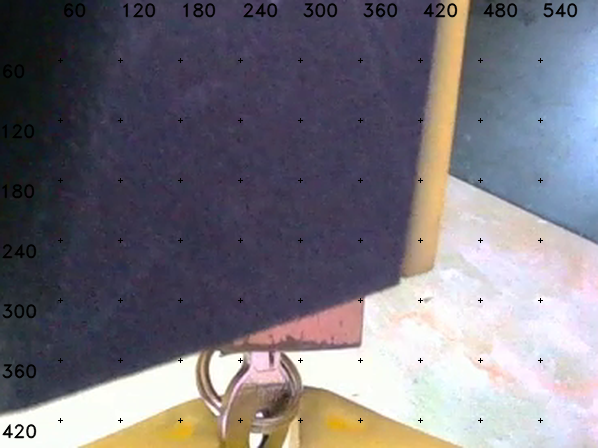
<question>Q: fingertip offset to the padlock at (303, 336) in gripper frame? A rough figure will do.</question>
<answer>1 centimetre to the right, 2 centimetres up, 0 centimetres back</answer>
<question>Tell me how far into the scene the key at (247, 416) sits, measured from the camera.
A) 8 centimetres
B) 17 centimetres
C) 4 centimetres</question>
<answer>A</answer>
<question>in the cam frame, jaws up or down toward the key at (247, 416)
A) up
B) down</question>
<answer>A</answer>
